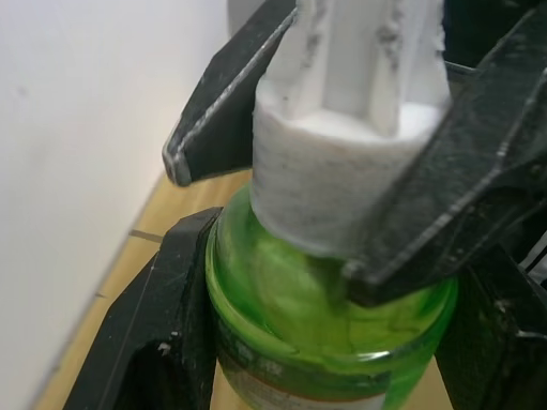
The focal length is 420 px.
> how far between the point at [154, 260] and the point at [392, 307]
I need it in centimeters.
3.8 centimeters.
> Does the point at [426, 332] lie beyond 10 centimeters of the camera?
No.
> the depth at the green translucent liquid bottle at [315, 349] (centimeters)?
5.9 centimeters.
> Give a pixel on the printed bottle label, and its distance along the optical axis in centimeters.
[308, 401], 6.4 centimeters
